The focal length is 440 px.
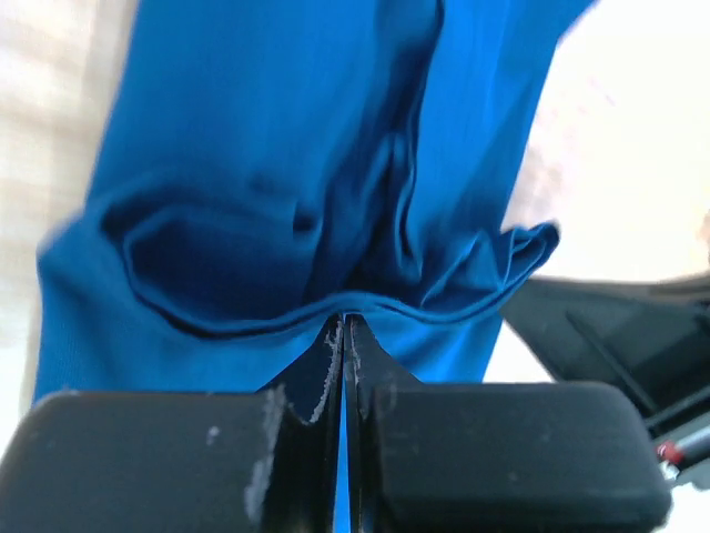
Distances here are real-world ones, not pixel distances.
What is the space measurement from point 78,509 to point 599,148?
31.3cm

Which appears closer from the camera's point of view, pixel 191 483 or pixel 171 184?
pixel 191 483

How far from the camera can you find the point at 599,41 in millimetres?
239

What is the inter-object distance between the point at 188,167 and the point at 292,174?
3.5 cm

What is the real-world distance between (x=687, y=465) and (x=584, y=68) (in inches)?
7.90

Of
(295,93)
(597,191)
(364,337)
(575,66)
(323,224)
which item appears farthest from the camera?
(597,191)

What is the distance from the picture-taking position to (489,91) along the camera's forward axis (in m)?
0.186

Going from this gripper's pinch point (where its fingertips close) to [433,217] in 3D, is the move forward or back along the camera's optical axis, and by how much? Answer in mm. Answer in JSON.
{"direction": "forward", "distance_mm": 38}

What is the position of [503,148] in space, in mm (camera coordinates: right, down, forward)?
(71, -58, 209)

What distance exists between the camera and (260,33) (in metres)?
0.133

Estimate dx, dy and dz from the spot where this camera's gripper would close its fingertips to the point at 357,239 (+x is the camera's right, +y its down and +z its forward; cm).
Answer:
(0.4, -3.0, 2.6)

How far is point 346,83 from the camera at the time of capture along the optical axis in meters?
0.153

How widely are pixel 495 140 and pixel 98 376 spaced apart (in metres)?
0.188

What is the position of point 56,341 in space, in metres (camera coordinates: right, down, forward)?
(-0.092, 0.022, 0.132)

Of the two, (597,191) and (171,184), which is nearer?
(171,184)

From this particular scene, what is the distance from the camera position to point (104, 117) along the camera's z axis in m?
0.126

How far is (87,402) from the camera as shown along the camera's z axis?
3.4 cm

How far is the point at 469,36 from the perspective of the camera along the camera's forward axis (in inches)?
6.63

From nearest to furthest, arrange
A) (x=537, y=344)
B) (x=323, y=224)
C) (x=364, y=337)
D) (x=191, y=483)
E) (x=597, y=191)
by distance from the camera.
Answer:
(x=191, y=483)
(x=364, y=337)
(x=323, y=224)
(x=537, y=344)
(x=597, y=191)

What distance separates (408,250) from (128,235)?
0.104 metres

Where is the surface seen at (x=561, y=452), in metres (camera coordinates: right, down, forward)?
(0.015, 0.013, 0.032)

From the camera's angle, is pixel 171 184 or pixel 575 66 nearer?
pixel 171 184

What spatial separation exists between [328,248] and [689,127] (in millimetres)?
327

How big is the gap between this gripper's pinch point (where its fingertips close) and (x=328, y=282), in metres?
0.032

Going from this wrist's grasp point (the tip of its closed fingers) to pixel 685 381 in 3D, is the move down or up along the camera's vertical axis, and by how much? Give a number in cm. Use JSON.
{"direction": "down", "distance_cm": 2.5}

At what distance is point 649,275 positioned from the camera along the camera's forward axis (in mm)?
381

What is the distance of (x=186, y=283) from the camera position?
14.9 centimetres
